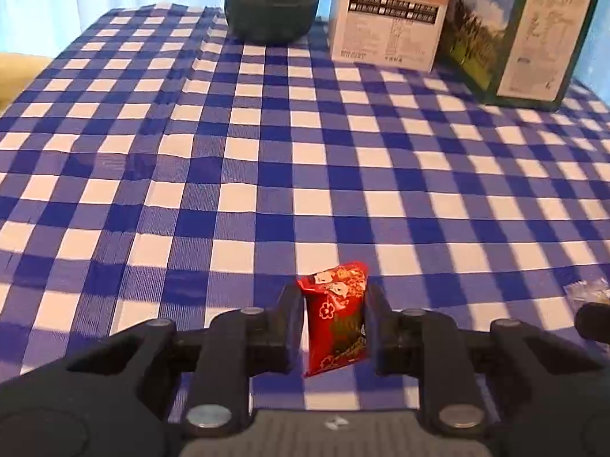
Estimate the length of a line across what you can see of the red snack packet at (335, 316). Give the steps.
Physical span ≈ 3.6 cm
Edges: (332, 268), (339, 367)
Span in the image = sqrt((339 - 332)^2 + (367 - 268)^2) = 99 px
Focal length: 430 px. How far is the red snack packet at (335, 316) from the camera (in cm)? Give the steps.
Depth = focal length * physical span / span in the image = 430 * 3.6 / 99 = 15.6 cm
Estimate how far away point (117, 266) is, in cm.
24.7
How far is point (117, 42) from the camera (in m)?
0.489
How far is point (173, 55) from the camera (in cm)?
47.0
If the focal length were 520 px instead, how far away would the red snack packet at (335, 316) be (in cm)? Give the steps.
Depth = focal length * physical span / span in the image = 520 * 3.6 / 99 = 18.9 cm
